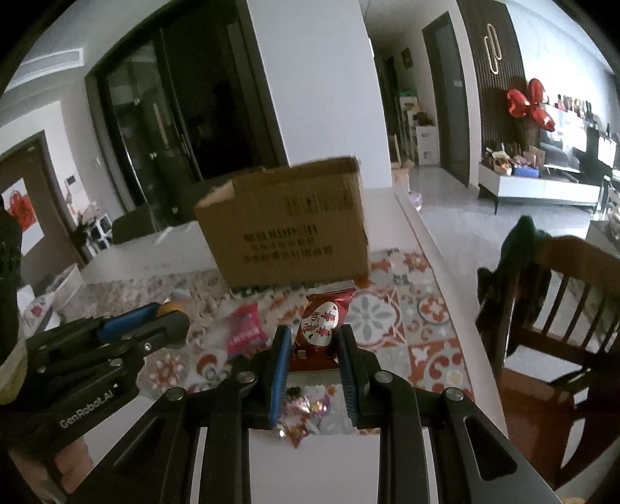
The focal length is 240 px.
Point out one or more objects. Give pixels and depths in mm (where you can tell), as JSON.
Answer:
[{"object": "wooden chair", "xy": [561, 294]}, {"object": "pink-and-gold wrapped sweet", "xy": [306, 407], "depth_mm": 199}, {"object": "pink snack packet", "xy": [246, 330], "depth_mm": 286}, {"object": "brown snack", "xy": [170, 308], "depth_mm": 140}, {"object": "white oval label", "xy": [321, 321], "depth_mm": 120}, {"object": "open cardboard box", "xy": [291, 228], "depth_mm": 301}]

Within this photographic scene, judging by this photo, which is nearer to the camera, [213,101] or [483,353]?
[483,353]

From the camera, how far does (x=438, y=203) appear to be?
78.69 inches

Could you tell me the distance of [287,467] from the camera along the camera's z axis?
162mm

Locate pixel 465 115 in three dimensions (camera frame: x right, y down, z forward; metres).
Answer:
(1.610, -1.603, 1.768)

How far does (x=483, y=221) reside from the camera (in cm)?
163.5

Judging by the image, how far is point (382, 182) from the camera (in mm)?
1336

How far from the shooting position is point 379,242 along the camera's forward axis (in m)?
0.410

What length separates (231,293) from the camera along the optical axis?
0.385 meters

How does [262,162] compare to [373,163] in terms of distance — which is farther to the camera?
[262,162]

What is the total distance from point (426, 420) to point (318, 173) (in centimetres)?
39.3

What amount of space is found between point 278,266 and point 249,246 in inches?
1.95

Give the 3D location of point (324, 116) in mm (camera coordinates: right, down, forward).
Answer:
(58, -825, 1125)

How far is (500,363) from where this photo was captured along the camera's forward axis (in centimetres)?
21.5

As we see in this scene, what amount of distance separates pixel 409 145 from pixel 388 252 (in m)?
3.541

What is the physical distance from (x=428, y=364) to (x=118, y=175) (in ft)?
7.698

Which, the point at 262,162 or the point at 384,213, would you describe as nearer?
the point at 384,213

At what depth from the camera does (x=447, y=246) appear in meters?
1.489
